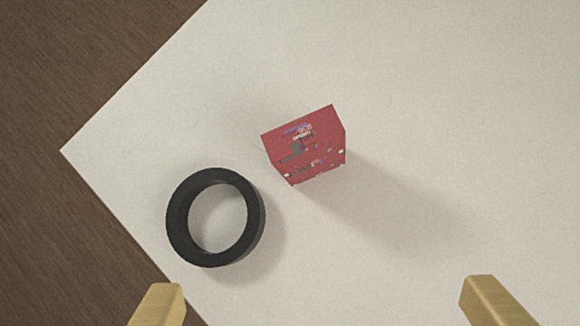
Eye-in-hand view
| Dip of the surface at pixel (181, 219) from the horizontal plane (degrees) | 88 |
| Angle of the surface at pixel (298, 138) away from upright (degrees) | 90 |
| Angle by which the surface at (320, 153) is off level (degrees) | 90 |
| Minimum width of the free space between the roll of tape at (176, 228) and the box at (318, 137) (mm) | 35 |
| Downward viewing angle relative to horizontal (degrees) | 73 |
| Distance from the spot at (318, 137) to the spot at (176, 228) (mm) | 187 |
